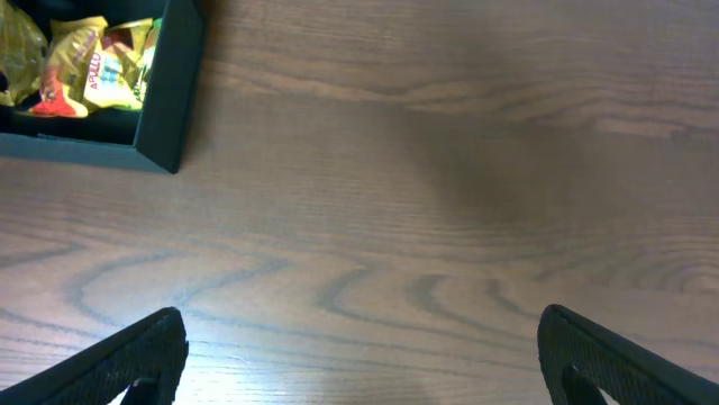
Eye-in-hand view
Need the camera-distance difference: the point at (452, 33) minus the point at (262, 298). Report lengths in cm. Reply in plain English. Answer: The point at (452, 33) sits 8.3 cm further back.
Need depth of the point at (508, 203) from the camera. Report lengths in cm. Reply in plain English. Answer: It's roughly 39.6 cm from the lens.
Is the distance from the camera to the point at (401, 250) greater than the distance to the point at (648, 24)? (Y/N) Answer: N
Roughly how far is the point at (677, 104) from the point at (452, 33) in the actual scene (cm)? Reply in plain English. Answer: I'd say 29.4 cm.
Let me know the depth of the point at (30, 174). Report lengths in cm. Reply in plain English. Answer: Around 35.5 cm.
How far away does the point at (677, 104) sit from the point where this was shot (cm)? Reply in plain English. Answer: Estimated at 44.6 cm.
Straight-line distance, the point at (508, 203) to the point at (648, 24) (cm)? Reply in plain English. Answer: Looks like 32.2 cm.
